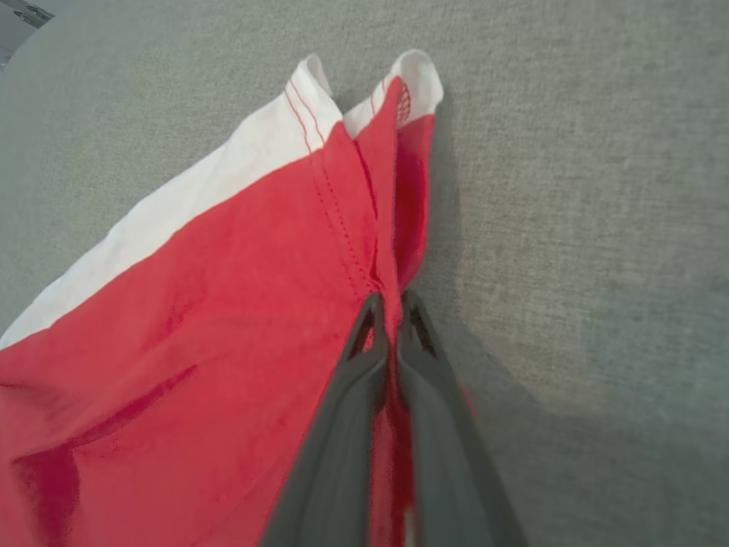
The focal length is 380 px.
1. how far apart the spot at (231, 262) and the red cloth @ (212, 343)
Approximately 0.032m.
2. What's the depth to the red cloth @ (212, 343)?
0.146m, roughly.
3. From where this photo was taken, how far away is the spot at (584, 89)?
Its depth is about 0.104m.
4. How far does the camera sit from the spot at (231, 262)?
It's 0.147m away.
